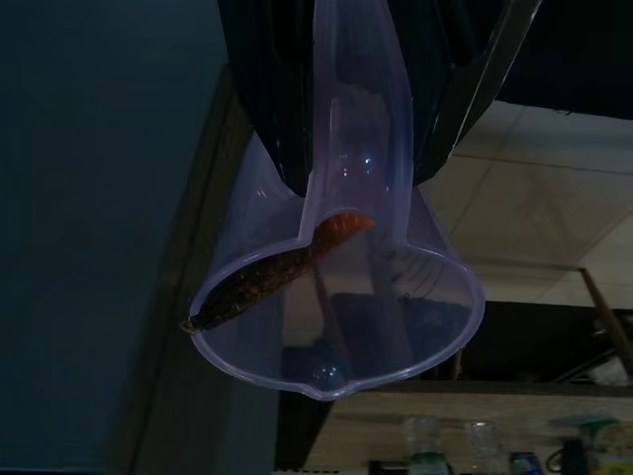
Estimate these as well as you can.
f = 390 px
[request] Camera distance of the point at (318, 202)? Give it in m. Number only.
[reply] 0.087
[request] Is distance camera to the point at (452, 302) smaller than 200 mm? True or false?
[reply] True
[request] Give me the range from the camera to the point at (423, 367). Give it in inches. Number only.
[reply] 5.1
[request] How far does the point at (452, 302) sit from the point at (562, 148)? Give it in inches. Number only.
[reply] 33.4
